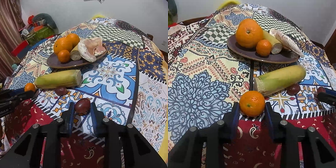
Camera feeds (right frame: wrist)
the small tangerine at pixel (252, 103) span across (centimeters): 3
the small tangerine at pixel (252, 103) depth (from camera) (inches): 4
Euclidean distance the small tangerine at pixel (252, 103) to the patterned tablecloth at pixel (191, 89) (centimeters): 10
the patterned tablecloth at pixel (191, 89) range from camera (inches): 5
